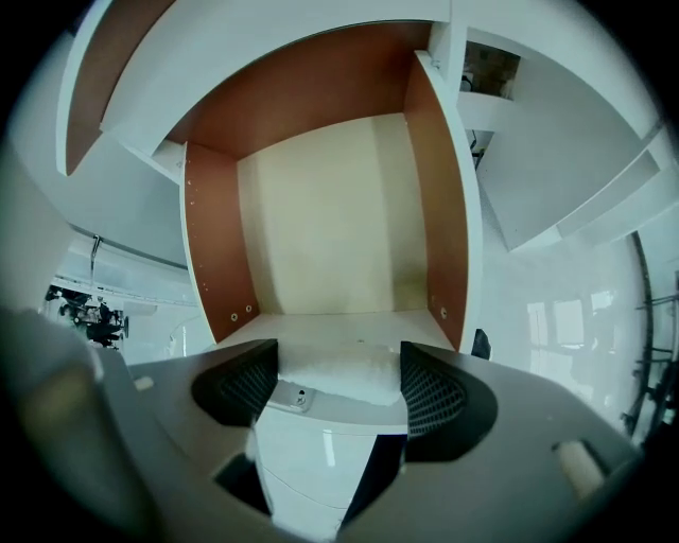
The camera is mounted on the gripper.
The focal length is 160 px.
* **closer to viewer point x=263, y=303 vs point x=410, y=320:** point x=410, y=320
* **point x=360, y=246 camera range (mm):** 202
* **distance camera to point x=315, y=215 (mm):** 207
* **dist point x=315, y=215 to point x=263, y=303 (mm):** 168
* **point x=221, y=160 z distance from camera (mm):** 181
* **point x=360, y=246 distance from point x=221, y=160 (mm):** 243
* **point x=312, y=210 to point x=410, y=320 dist (mm):** 190
